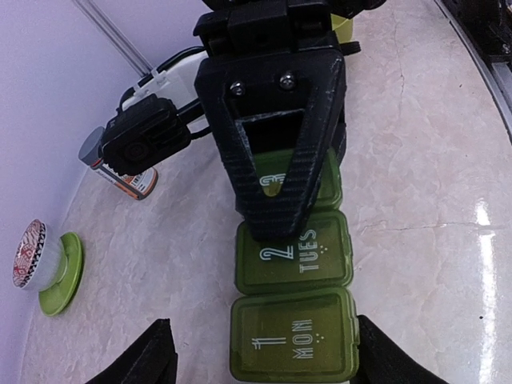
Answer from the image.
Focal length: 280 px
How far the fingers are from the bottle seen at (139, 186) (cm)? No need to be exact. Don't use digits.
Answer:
Thirty-two centimetres
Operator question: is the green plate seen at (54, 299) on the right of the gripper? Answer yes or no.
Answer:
No
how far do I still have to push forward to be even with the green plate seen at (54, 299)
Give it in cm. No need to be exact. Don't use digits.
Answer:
Eighteen centimetres
